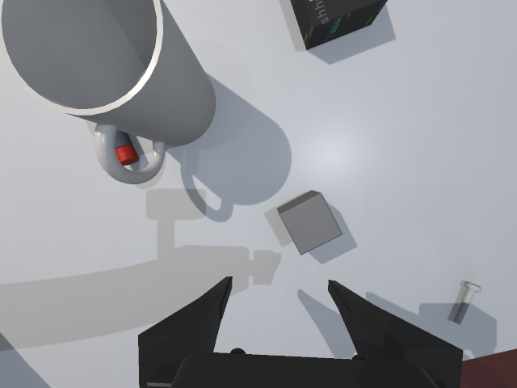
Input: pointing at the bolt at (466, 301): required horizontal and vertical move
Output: 18.7 cm right, 5.3 cm down.
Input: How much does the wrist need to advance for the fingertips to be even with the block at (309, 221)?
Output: 4.1 cm.
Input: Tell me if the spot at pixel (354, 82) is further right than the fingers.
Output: Yes.
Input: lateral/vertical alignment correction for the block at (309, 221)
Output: 2.7 cm right, 3.3 cm up.
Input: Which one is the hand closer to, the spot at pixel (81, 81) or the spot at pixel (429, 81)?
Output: The spot at pixel (81, 81).
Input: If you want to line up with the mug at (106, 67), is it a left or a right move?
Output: Left.
